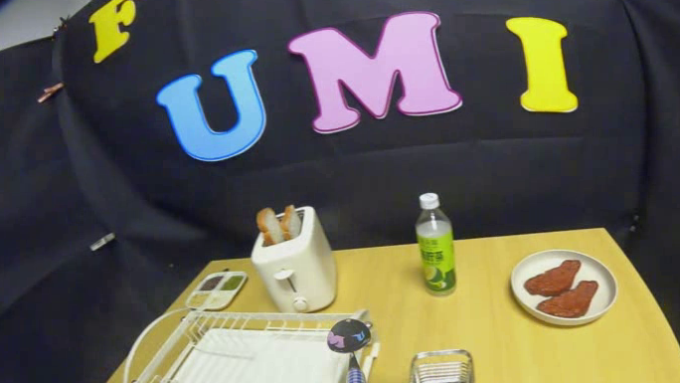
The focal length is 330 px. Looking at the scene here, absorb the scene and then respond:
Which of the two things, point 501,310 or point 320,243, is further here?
point 320,243

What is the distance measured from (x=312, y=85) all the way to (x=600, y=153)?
0.746 meters

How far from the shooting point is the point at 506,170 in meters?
0.716

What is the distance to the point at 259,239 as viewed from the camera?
2.017 ft

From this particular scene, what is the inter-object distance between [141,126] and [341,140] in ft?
1.968

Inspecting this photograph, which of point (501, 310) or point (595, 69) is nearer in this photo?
point (501, 310)

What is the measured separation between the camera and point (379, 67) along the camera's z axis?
68.1 centimetres

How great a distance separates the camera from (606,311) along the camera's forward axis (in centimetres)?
34.7

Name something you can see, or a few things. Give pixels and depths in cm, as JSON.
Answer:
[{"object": "white toaster", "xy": [297, 266], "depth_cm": 54.9}, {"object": "dish rack", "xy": [235, 366], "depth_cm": 46.7}, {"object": "small tray", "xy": [218, 287], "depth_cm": 73.9}, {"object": "white dish", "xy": [564, 287], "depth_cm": 44.3}, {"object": "bottle", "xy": [433, 247], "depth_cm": 50.5}]

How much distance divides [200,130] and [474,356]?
846mm

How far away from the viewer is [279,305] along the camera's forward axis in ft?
1.916

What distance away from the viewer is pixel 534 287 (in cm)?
46.8

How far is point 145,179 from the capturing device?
35.25 inches

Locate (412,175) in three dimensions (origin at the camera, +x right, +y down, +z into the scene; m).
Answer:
(0.168, -0.047, 0.761)

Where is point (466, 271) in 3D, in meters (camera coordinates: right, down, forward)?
(0.251, 0.172, 0.589)

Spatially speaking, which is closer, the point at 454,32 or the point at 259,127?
the point at 454,32

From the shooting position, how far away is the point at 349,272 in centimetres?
68.8

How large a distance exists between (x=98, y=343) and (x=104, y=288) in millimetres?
205
